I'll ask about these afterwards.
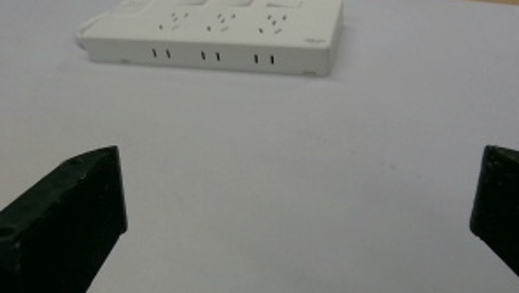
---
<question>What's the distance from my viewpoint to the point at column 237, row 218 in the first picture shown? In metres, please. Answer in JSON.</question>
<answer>{"value_m": 0.195}</answer>
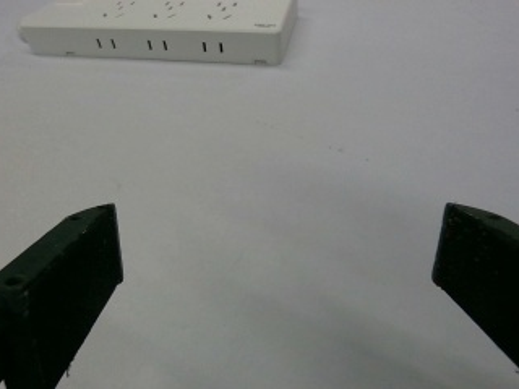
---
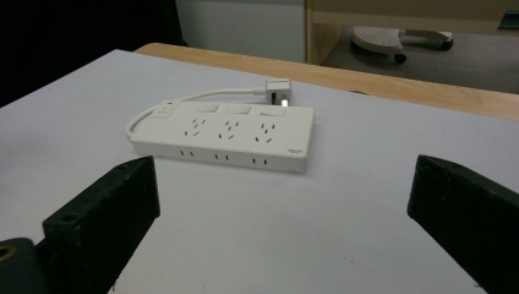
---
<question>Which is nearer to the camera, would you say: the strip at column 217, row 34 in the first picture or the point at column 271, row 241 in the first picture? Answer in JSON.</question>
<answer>{"value": "point at column 271, row 241 in the first picture"}</answer>
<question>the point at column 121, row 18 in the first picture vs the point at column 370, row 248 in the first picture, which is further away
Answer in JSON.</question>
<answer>{"value": "point at column 121, row 18 in the first picture"}</answer>
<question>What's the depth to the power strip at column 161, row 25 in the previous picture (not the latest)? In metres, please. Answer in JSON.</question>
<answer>{"value_m": 0.249}</answer>
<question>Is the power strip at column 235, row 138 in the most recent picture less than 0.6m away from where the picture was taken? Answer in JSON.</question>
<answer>{"value": true}</answer>
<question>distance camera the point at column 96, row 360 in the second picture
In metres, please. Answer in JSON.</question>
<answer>{"value_m": 0.123}</answer>
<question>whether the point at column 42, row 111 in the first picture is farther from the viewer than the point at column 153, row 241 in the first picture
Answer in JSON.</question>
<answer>{"value": true}</answer>
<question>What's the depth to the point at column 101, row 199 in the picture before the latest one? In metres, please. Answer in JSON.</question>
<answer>{"value_m": 0.174}</answer>
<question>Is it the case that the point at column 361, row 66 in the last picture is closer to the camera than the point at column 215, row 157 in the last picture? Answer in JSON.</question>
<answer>{"value": false}</answer>
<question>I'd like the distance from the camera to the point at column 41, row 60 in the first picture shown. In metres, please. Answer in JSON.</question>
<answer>{"value_m": 0.346}</answer>
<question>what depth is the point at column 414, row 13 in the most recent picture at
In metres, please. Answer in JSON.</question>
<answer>{"value_m": 1.184}</answer>
